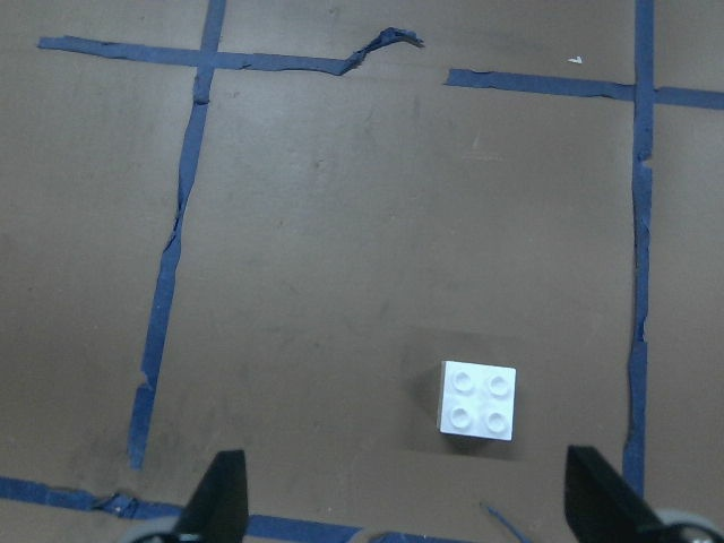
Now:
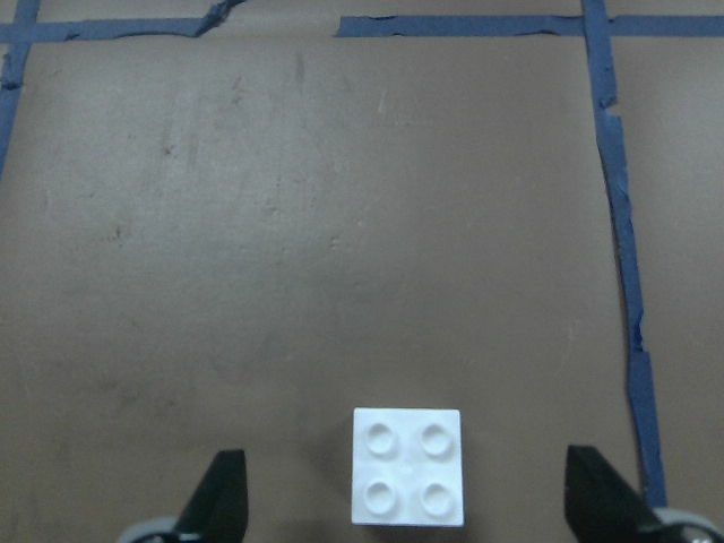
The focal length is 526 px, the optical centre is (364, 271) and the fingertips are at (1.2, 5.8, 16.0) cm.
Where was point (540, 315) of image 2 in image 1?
[574, 309]
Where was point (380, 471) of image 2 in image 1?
[461, 401]
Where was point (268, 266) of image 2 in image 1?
[386, 256]
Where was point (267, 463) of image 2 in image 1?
[380, 389]
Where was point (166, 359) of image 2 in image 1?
[314, 315]
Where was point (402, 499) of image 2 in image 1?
[474, 420]
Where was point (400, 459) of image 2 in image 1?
[475, 396]
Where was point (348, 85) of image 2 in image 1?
[452, 124]
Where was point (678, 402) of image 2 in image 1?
[662, 378]
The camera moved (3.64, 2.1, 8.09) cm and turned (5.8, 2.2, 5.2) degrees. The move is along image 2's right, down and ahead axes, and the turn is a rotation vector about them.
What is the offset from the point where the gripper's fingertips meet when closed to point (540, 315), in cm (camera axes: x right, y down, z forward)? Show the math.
Match in image 1: (574, 309)
Lens distortion: small
Without the rotation = (574, 309) rotated by (-5.8, -2.2, -5.2) degrees = (558, 344)
Disparity in y = 344 - 315 = 29 px
Pixels from centre = 344 - 271 = 73 px
Depth = (focal length × move down - pixels from centre × move ahead) / disparity = (526 × 2.1 - 73 × 8.09) / 29 = (1104.6 - 590.57) / 29 = 514.03 / 29 = 17.7 cm
Right of the camera = (x - centre x) × depth / focal length = (540 - 364) × 17.7 / 526 = 5.9 cm
Down from the camera = (y - centre y) × depth / focal length = (315 - 271) × 17.7 / 526 = 1.5 cm
From the fingertips = (right, down, depth) - fingertips = (5.9, 1.5, 17.7) - (1.2, 5.8, 16.0) = (4.7, -4.3, 1.7) cm
Would the fingertips close on that exact spot? no
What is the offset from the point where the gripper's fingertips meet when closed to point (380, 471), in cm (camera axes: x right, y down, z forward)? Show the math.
Match in image 1: (461, 401)
Lens distortion: small
Without the rotation = (461, 401) rotated by (-5.8, -2.2, -5.2) degrees = (457, 449)
Disparity in x = 457 - 380 = 77 px
Pixels from centre = 457 - 364 = 93 px
Depth = (focal length × move right - pixels from centre × move ahead) / disparity = (526 × 3.64 - 93 × 8.09) / 77 = (1914.64 - 752.37) / 77 = 1162.27 / 77 = 15.1 cm
Right of the camera = (x - centre x) × depth / focal length = (380 - 364) × 15.1 / 526 = 0.5 cm
Down from the camera = (y - centre y) × depth / focal length = (471 - 271) × 15.1 / 526 = 5.7 cm
From the fingertips = (right, down, depth) - fingertips = (0.5, 5.7, 15.1) - (1.2, 5.8, 16.0) = (-0.7, -0.1, -0.9) cm
Would the fingertips close on that exact spot? yes
